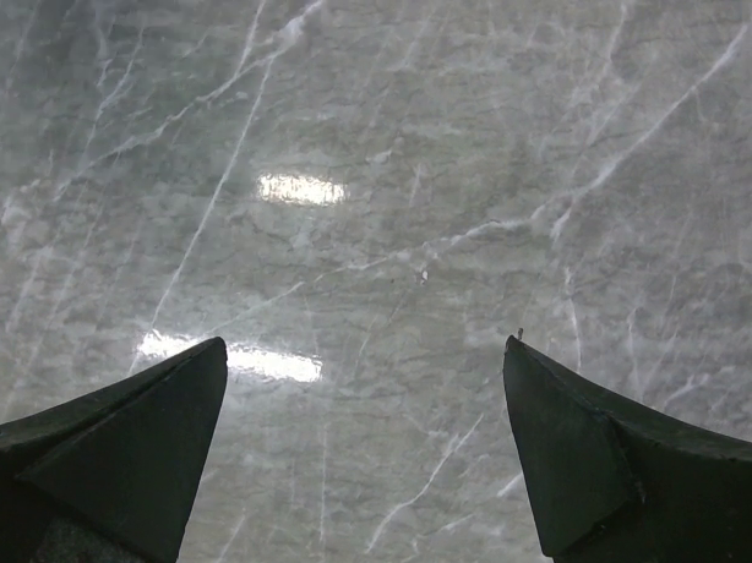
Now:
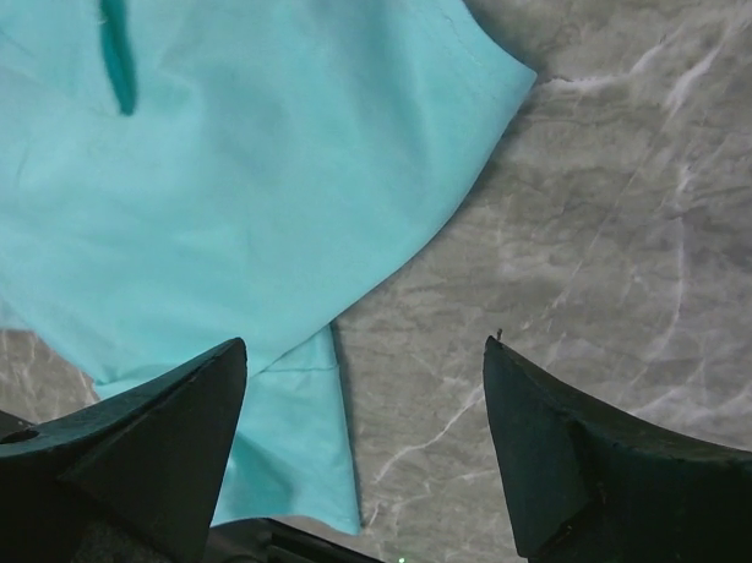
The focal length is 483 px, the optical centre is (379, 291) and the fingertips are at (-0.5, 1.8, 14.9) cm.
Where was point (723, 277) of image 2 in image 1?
[600, 334]
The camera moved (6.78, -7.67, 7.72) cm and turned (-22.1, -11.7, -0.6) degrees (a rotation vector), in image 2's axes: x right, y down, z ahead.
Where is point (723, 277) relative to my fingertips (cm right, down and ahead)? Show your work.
In image 1: (600, 334)
Lens distortion: small
Without the rotation = (600, 334) rotated by (22.1, 11.7, 0.6) degrees = (749, 139)
Parallax in y = 139 - 277 = -138 px
Pixels from centre = 139 - 291 = -152 px
Depth = (focal length * move down - pixels from centre * move ahead) / parallax = (483 * (-7.67) - (-152) * 7.72) / (-138) = (-3704.61 - (-1173.44)) / (-138) = -2531.17 / (-138) = 18.3 cm
Right of the camera ~ 13.2 cm
Down from the camera ~ -0.5 cm
From the fingertips = (right, down, depth) - fingertips = (13.2, -0.5, 18.3) - (-0.5, 1.8, 14.9) = (13.7, -2.3, 3.4) cm
Between the fingers? no
